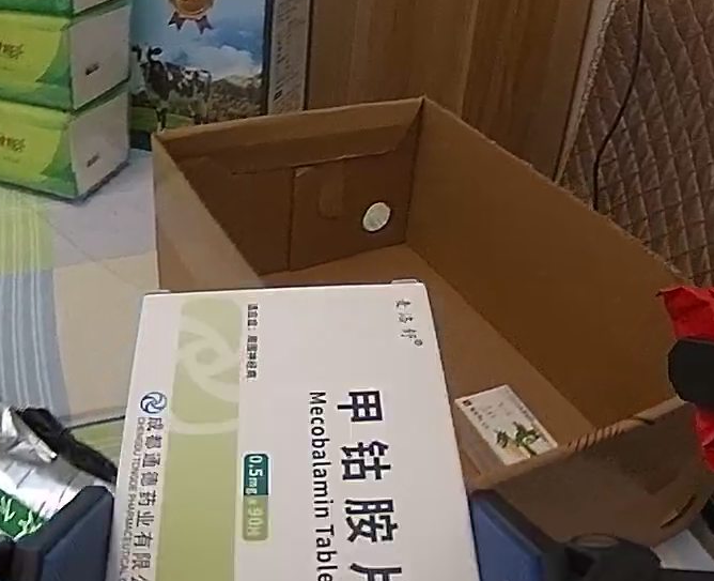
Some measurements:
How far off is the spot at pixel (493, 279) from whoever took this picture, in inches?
22.1 in

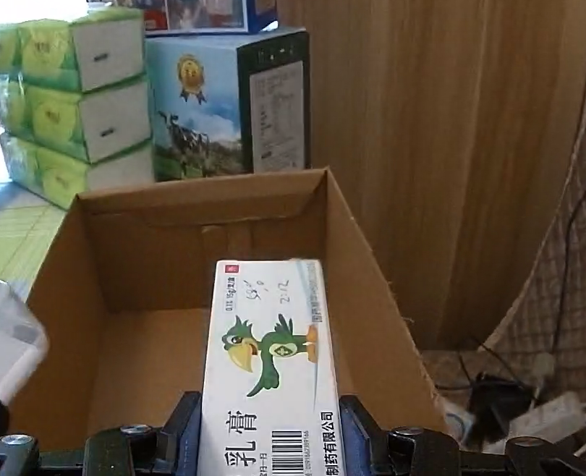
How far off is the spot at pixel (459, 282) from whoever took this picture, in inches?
37.0 in

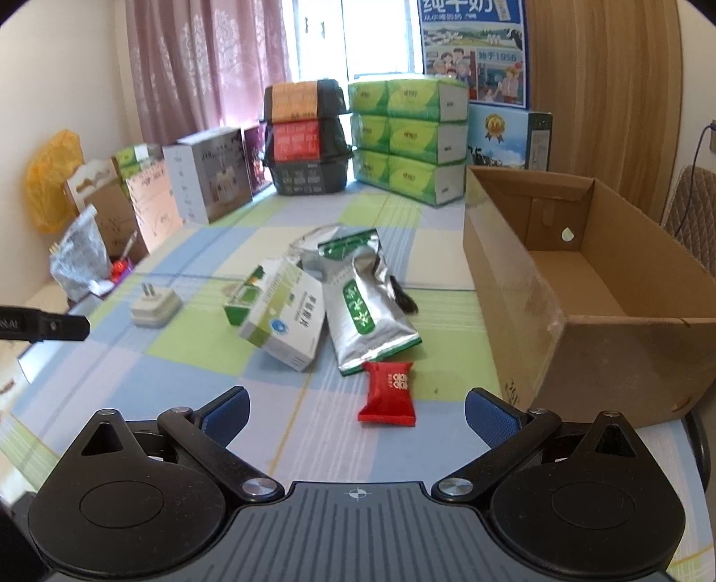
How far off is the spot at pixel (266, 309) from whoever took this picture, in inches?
12.1 in

